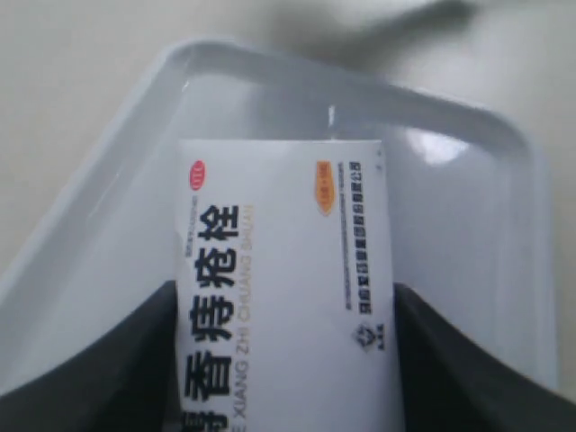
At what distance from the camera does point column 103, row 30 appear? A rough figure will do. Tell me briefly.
From the viewpoint of this photo, point column 103, row 30 is 27cm away.
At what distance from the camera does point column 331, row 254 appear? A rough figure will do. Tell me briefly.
From the viewpoint of this photo, point column 331, row 254 is 10cm away.
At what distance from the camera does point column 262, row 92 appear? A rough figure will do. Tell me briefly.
From the viewpoint of this photo, point column 262, row 92 is 24cm away.
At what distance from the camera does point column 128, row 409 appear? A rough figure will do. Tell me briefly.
From the viewpoint of this photo, point column 128, row 409 is 7cm away.
